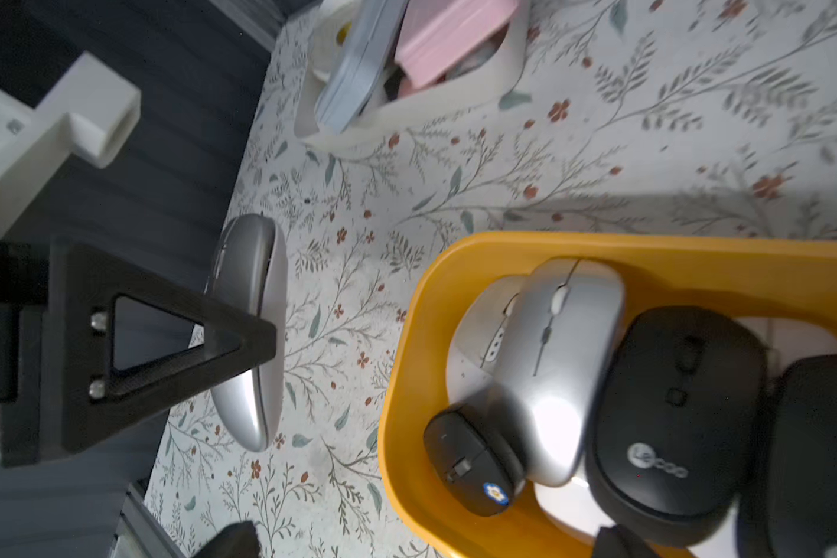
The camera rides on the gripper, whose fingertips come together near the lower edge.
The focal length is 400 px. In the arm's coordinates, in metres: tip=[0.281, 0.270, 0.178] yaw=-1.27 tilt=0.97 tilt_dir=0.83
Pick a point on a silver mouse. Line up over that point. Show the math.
Silver mouse: pixel (566, 314)
Where the gripper would land: (593, 503)
Offset right in the picture ~ 0.005 m, ignoring height (the point only appears left of the landing spot because of the viewpoint)
Offset up in the picture ~ 0.084 m
Picture right, in the arm's axes = (cos(yaw), sin(yaw)) = (cos(-1.27), sin(-1.27)) = (0.296, -0.955)
Picture up, in the arm's axes = (-sin(yaw), cos(yaw)) = (0.955, 0.296)
Move = offset right * picture right + offset up * picture up = 0.005 * (0.296, -0.955) + 0.084 * (0.955, 0.296) = (0.082, 0.020) m
New position = tip + move = (0.281, 0.270) + (0.082, 0.020) = (0.363, 0.290) m
Length of the move = sqrt(0.082**2 + 0.020**2) = 0.084 m
Lined up before the move (within 0.02 m)? 0.084 >= 0.02, so no
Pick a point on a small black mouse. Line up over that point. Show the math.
Small black mouse: pixel (479, 469)
Where the gripper would land: (593, 503)
Offset right in the picture ~ -0.040 m
Offset up in the picture ~ 0.016 m
Picture right, in the arm's axes = (cos(yaw), sin(yaw)) = (cos(-1.27), sin(-1.27)) = (0.296, -0.955)
Picture up, in the arm's axes = (-sin(yaw), cos(yaw)) = (0.955, 0.296)
Move = offset right * picture right + offset up * picture up = -0.040 * (0.296, -0.955) + 0.016 * (0.955, 0.296) = (0.003, 0.043) m
New position = tip + move = (0.281, 0.270) + (0.003, 0.043) = (0.284, 0.313) m
Length of the move = sqrt(0.003**2 + 0.043**2) = 0.043 m
Lined up before the move (within 0.02 m)? 0.043 >= 0.02, so no
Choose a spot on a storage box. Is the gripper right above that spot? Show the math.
Storage box: pixel (527, 557)
Where the gripper would land: (593, 503)
Offset right in the picture ~ -0.035 m
Offset up in the picture ~ -0.026 m
Picture right, in the arm's axes = (cos(yaw), sin(yaw)) = (cos(-1.27), sin(-1.27)) = (0.296, -0.955)
Picture up, in the arm's axes = (-sin(yaw), cos(yaw)) = (0.955, 0.296)
Move = offset right * picture right + offset up * picture up = -0.035 * (0.296, -0.955) + (-0.026) * (0.955, 0.296) = (-0.035, 0.026) m
New position = tip + move = (0.281, 0.270) + (-0.035, 0.026) = (0.246, 0.296) m
Length of the move = sqrt((-0.035)**2 + 0.026**2) = 0.044 m
Lined up (within 0.02 m)? 0.044 >= 0.02, so no
